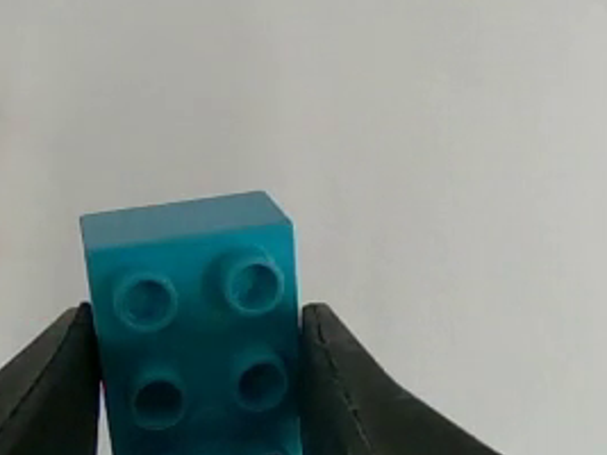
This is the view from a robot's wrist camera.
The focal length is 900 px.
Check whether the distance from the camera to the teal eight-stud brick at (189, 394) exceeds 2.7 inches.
Yes

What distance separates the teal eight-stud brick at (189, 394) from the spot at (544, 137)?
15.3 inches

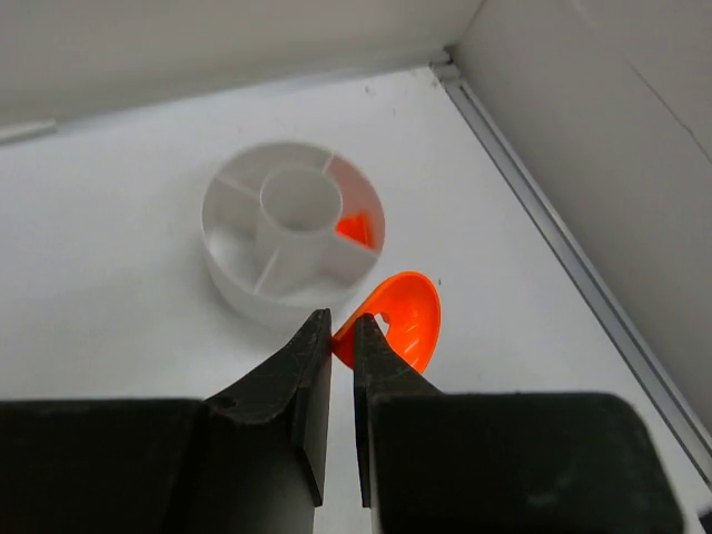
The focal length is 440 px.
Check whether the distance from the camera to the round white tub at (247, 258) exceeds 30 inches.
No

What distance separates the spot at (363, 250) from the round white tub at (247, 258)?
4.2 inches

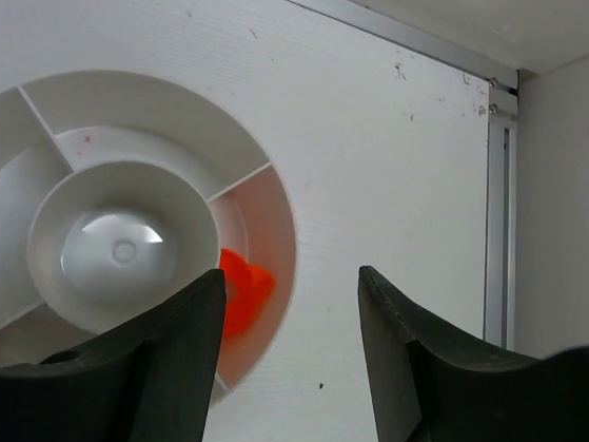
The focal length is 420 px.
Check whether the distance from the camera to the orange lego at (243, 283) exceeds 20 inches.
No

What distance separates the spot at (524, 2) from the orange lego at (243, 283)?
13.4 inches

